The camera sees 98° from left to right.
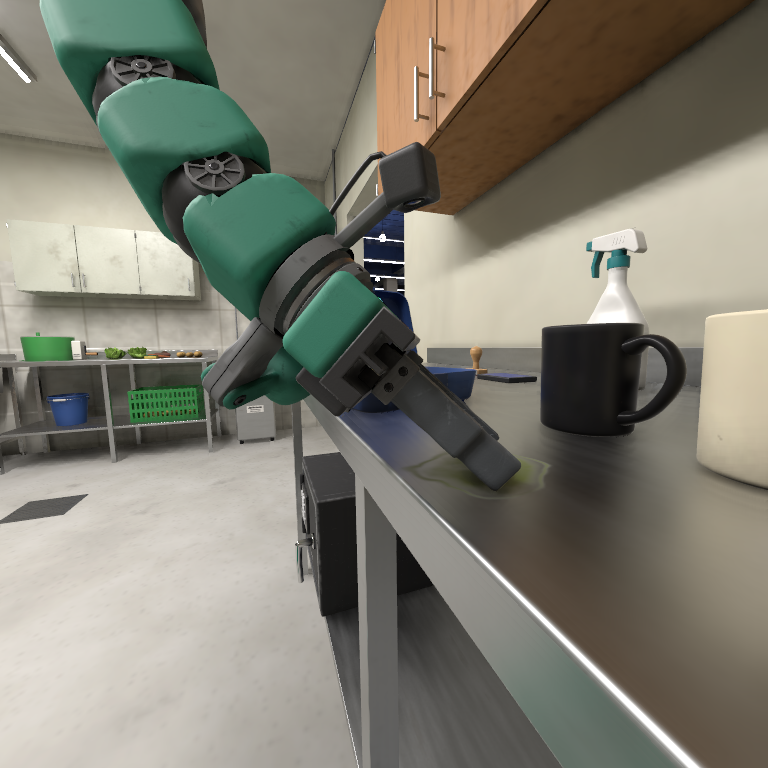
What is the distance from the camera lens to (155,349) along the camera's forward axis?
3452 millimetres

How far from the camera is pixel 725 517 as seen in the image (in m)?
0.151

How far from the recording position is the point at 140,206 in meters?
3.286

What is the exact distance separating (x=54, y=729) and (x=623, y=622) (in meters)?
1.462

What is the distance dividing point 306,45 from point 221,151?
2.841 metres

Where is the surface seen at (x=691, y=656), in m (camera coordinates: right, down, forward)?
(0.079, 0.070, 0.084)

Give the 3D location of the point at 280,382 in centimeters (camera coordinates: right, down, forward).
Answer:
(-7.4, -0.1, 23.4)

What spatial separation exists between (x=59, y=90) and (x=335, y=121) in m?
2.027

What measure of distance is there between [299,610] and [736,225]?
1586mm

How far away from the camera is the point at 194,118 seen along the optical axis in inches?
6.91

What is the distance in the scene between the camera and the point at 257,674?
39.18 inches

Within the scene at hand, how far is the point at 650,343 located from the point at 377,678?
42.3 centimetres

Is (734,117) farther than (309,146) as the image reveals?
No

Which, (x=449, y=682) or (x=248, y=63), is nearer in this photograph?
(x=449, y=682)

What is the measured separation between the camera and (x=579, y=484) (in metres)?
0.188

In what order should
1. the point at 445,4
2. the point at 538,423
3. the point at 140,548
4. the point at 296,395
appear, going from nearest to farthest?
the point at 296,395
the point at 538,423
the point at 445,4
the point at 140,548

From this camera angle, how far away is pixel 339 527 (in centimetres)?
79.7

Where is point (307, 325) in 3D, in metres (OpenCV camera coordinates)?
(-0.035, -0.027, 0.151)

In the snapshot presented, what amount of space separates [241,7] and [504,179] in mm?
2075

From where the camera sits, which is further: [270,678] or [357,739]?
[270,678]

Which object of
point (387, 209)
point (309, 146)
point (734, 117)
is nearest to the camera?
point (387, 209)

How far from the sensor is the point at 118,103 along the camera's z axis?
0.168m

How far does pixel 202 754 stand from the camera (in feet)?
2.627
